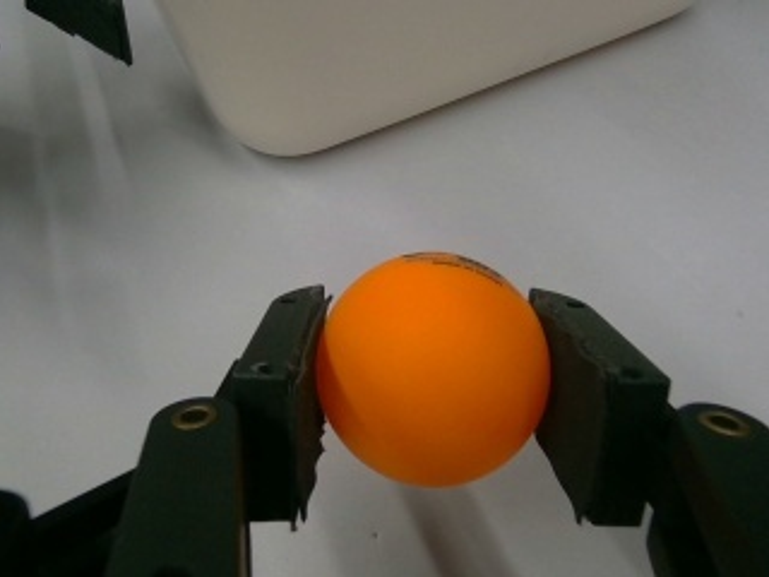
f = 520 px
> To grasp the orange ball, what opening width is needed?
3.2 cm
